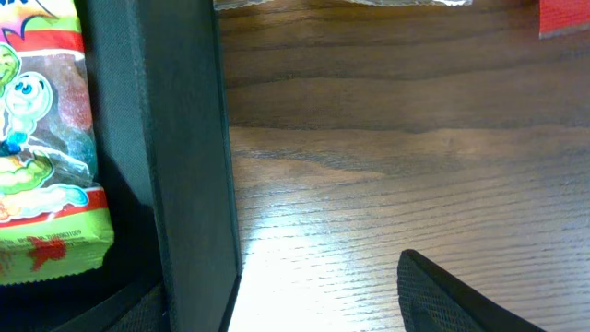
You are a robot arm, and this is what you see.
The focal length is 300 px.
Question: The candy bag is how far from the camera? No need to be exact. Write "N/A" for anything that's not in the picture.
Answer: about 122 millimetres

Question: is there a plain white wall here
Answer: no

